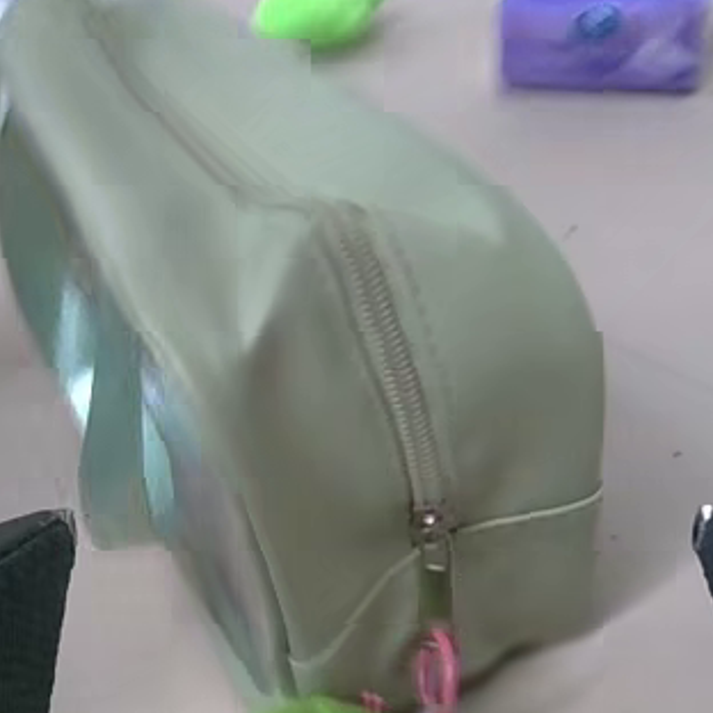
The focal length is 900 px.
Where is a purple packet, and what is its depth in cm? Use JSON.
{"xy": [609, 19], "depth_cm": 51.0}
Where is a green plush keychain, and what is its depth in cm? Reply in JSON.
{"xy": [323, 5], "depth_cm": 62.7}
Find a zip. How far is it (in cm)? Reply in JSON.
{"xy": [364, 275], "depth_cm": 17.6}
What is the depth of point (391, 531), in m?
0.198
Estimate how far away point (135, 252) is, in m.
0.185
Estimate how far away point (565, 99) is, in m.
0.505
